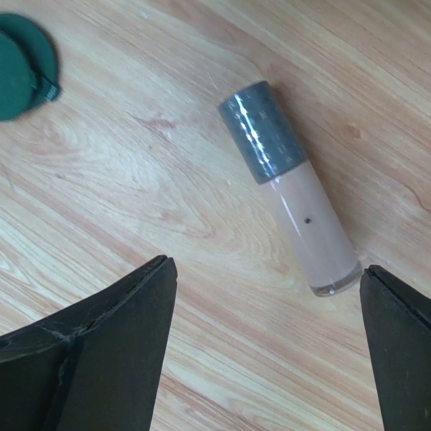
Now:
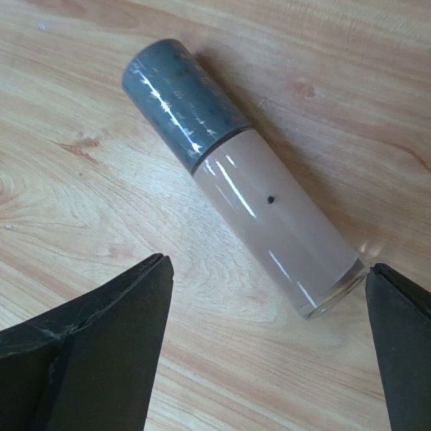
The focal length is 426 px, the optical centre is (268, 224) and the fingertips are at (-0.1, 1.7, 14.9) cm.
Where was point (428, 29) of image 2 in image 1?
out of view
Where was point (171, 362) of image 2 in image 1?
[196, 310]
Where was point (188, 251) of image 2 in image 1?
[233, 227]
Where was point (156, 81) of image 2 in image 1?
[248, 116]
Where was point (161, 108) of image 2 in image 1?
[249, 136]
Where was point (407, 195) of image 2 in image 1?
[403, 218]
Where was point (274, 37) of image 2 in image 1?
[341, 89]
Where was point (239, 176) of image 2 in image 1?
[291, 198]
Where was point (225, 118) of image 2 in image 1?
[293, 151]
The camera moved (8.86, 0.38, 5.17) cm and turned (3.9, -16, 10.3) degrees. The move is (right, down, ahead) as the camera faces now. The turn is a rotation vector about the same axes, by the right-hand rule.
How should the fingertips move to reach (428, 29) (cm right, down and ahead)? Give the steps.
Match in image 1: out of view, so can't triangulate
Depth: about 15.1 cm
Right of the camera = (x - centre x) * depth / focal length = (428 - 268) * 15.1 / 426 = 5.7 cm
Down from the camera = (y - centre y) * depth / focal length = (29 - 224) * 15.1 / 426 = -6.9 cm
From the fingertips = (right, down, depth) - fingertips = (5.7, -6.9, 15.1) - (-0.1, 1.7, 14.9) = (5.8, -8.6, 0.2) cm
If I closed now, would that point be between the fingertips? no
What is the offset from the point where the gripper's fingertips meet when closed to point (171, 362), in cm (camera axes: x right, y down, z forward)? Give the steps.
Match in image 1: (196, 310)
Lens distortion: small
Corrected for the turn = (196, 310) rotated by (-3.9, 16, -10.3) degrees = (335, 341)
Shift in x = 335 - 171 = 164 px
Pixels from centre = 335 - 268 = 67 px
Depth = (focal length * move right - pixels from centre * move ahead) / shift = (426 * 8.86 - 67 * 5.17) / 164 = (3774.36 - 346.39) / 164 = 3427.97 / 164 = 20.9 cm
Right of the camera = (x - centre x) * depth / focal length = (171 - 268) * 20.9 / 426 = -4.8 cm
Down from the camera = (y - centre y) * depth / focal length = (362 - 224) * 20.9 / 426 = 6.8 cm
From the fingertips = (right, down, depth) - fingertips = (-4.8, 6.8, 20.9) - (-0.1, 1.7, 14.9) = (-4.7, 5.1, 6.0) cm
If I closed now, would that point be between the fingertips? no
